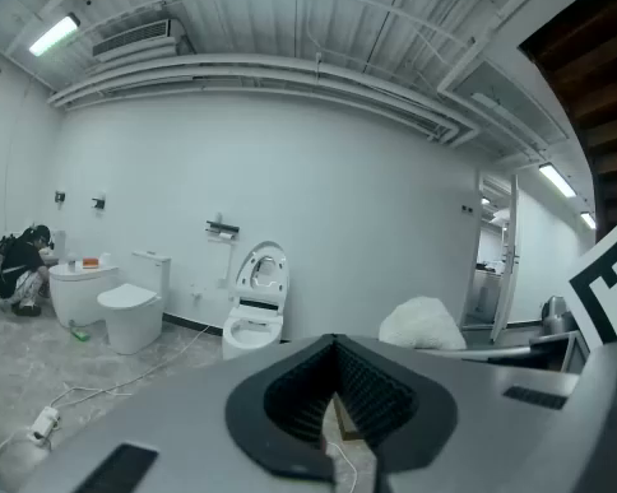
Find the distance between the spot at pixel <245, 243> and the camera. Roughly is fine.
176 cm
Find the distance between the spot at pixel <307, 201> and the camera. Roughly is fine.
178 cm
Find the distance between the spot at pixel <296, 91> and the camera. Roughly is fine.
164 cm
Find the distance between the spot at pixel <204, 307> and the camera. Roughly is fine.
175 cm
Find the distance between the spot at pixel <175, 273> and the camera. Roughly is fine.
174 cm
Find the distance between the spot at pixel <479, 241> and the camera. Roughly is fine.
195 cm
